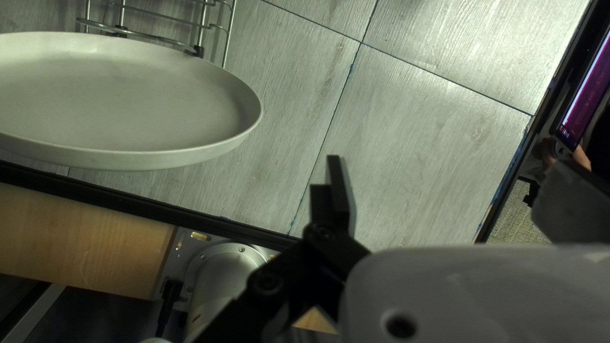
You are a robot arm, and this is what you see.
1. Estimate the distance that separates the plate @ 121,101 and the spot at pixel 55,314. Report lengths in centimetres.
56.0 cm.
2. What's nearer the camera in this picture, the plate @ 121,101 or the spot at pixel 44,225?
The plate @ 121,101.
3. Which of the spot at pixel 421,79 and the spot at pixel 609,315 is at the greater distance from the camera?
The spot at pixel 421,79.
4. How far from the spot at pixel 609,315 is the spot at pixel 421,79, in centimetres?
46.7 cm.
